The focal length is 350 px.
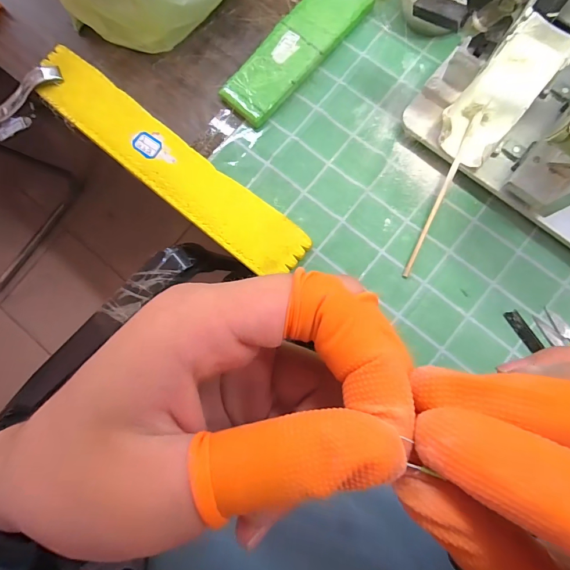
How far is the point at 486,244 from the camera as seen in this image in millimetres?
327

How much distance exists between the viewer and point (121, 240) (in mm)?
1111

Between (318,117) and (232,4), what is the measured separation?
16.2 centimetres

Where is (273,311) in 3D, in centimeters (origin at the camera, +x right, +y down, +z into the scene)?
(-0.3, 0.7, 9.9)

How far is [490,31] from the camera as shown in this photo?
0.778ft

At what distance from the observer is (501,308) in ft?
1.05

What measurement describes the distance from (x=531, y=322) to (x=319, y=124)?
271mm

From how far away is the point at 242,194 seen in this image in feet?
1.09

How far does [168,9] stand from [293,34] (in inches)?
4.78

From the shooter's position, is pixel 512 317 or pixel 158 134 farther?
pixel 158 134

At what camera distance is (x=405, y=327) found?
319 mm

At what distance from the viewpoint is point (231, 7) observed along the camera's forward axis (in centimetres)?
37.5

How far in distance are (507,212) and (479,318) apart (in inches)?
4.09

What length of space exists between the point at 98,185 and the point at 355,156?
0.96 meters

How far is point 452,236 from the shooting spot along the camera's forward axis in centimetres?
33.1

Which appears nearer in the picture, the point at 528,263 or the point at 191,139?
the point at 528,263

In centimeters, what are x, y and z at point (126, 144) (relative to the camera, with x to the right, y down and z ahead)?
(-15.7, -13.9, 34.6)

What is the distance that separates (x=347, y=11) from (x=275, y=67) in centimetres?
9.1

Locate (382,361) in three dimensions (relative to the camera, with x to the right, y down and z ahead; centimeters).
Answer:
(2.6, 2.0, 9.3)

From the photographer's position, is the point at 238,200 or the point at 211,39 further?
the point at 211,39

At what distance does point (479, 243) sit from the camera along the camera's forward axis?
32.8cm
